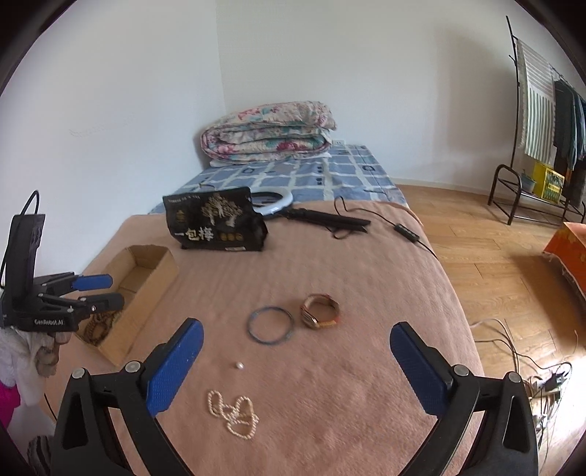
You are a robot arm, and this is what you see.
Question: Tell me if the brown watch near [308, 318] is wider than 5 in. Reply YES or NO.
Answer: NO

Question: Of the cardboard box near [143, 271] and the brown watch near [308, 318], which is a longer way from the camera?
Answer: the cardboard box

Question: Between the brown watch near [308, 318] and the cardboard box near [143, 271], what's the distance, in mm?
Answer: 408 mm

